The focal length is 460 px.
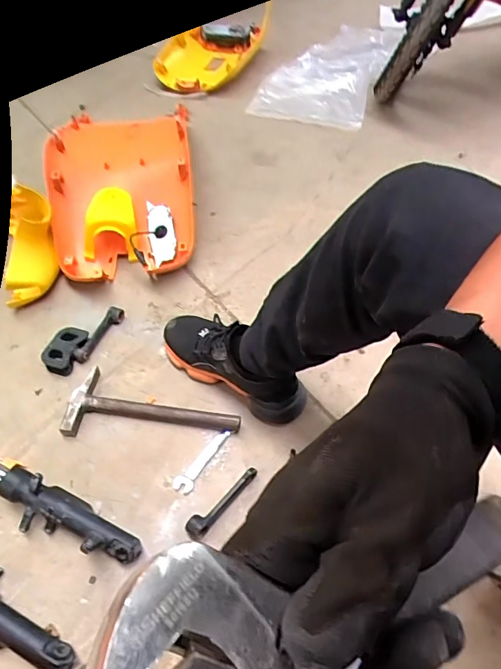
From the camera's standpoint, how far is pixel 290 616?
0.461 ft

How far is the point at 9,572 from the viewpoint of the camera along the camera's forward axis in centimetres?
61.3

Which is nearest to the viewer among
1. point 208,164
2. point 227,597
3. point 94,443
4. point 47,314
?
point 227,597

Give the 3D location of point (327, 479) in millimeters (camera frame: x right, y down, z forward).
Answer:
(27, 50, 159)

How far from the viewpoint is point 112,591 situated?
0.594 metres

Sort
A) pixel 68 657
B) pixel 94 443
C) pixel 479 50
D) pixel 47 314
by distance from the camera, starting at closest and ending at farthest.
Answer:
pixel 68 657
pixel 94 443
pixel 47 314
pixel 479 50

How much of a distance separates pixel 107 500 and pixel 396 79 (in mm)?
1236

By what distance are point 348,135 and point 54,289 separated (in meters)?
0.894

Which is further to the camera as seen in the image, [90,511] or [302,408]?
[302,408]

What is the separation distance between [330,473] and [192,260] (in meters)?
0.852

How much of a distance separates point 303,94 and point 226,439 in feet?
3.839

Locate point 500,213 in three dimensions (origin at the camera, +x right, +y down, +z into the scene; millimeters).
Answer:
(180, -87, 329)

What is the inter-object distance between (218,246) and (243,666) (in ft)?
3.059

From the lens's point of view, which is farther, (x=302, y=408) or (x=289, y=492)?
(x=302, y=408)

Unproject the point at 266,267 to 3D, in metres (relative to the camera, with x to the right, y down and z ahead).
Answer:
(0.034, -0.141, 0.958)

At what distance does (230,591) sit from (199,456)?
576 millimetres

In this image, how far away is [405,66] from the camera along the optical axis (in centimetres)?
121.3

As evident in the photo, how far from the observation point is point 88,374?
0.787 metres

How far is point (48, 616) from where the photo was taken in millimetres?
579

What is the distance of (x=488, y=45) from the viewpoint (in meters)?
1.849

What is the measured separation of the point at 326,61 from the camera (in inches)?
64.83

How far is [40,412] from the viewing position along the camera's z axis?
0.758 metres

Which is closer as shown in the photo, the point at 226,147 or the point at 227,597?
the point at 227,597
